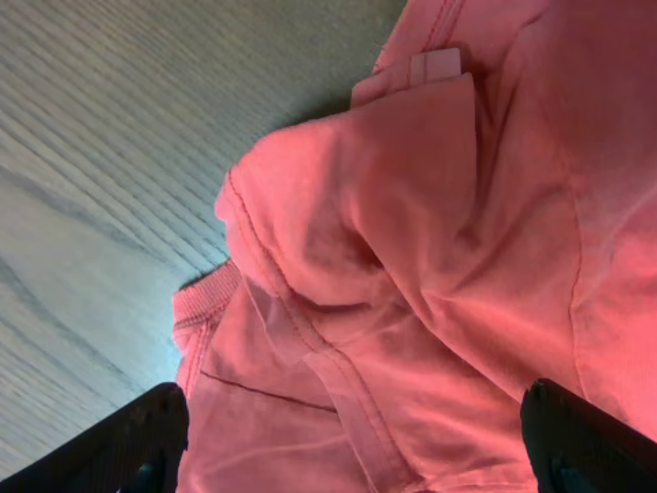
Q: distance between pixel (457, 291) and pixel (323, 349), in centimeters? Roughly is fine.
~6 centimetres.
How far off is pixel (114, 132) from pixel (360, 74), in centimeters? Roughly is fine.
~11 centimetres.
Estimate the distance that separates pixel (348, 260) and the fabric at (463, 234). Report lengths in centimeters. Roughly is fine.
~4 centimetres.
Work out how far the fabric at (463, 234) is from the camera's viewpoint. Report lengths in centimeters. Roughly is fine.
~17 centimetres.
